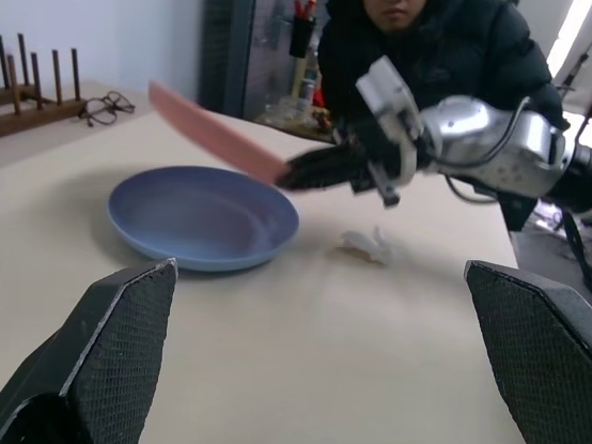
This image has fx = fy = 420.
Question: Guess how far the dark jacket seen at column 410, row 27 is from the lens. Answer in inches. No need to be exact.
Answer: 34 inches

Question: Guess how far the surface at column 437, row 288 is from the lens. Answer in inches. No need to be exact.
Answer: 16 inches

Question: Guess how far the surface at column 305, row 284 is from the lens. Answer in inches. No need to be exact.
Answer: 15 inches

Question: Guess how far the surface at column 365, row 279 is from the lens. Answer in inches. No need to be exact.
Answer: 16 inches

Question: Guess how far the surface at column 351, row 238 is from the lens. Answer in inches. No need to be exact.
Answer: 17 inches

